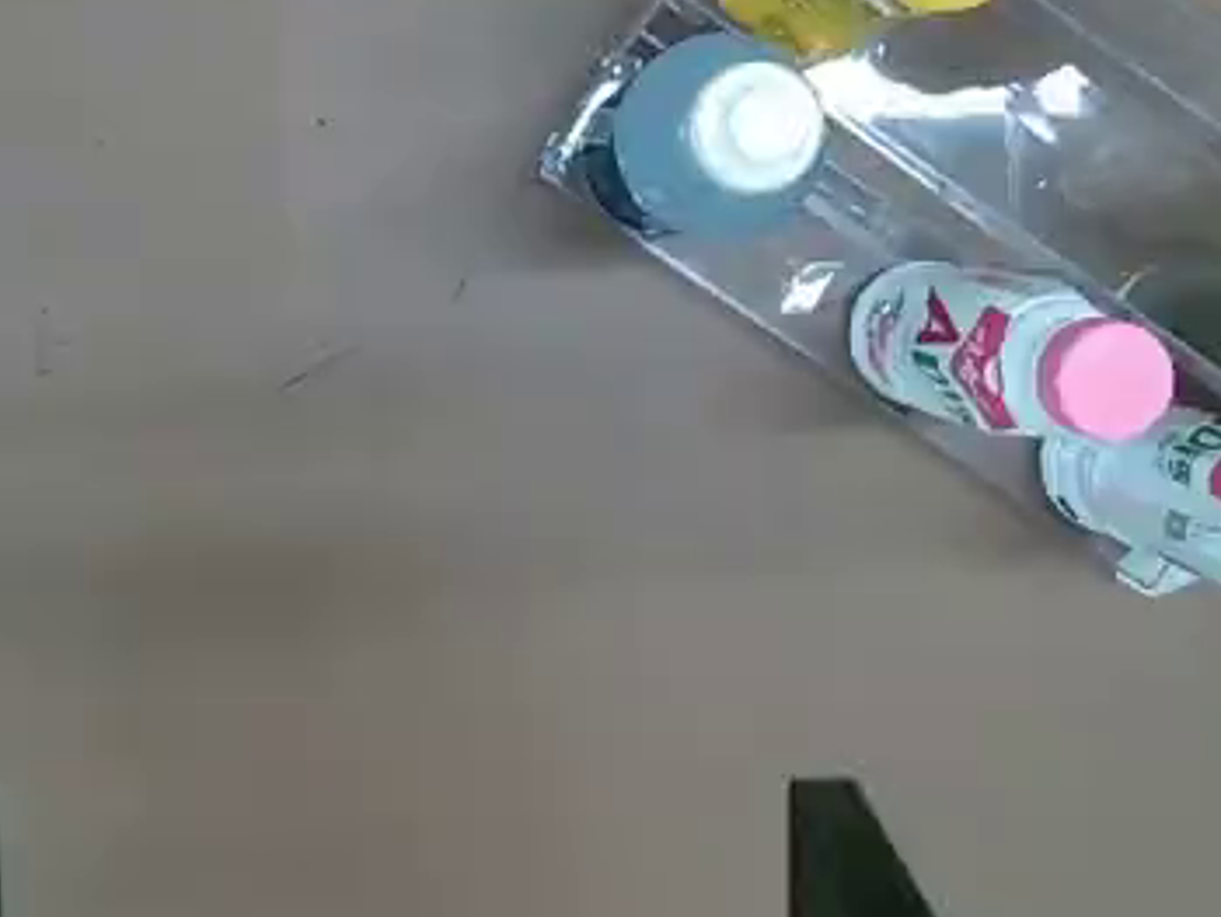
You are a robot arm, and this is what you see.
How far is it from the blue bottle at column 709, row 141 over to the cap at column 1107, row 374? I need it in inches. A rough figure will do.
approximately 6 inches
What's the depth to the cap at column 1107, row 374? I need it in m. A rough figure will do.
approximately 0.43 meters
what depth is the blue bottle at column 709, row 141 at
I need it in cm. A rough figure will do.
approximately 41 centimeters
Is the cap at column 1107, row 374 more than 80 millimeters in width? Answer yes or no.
no
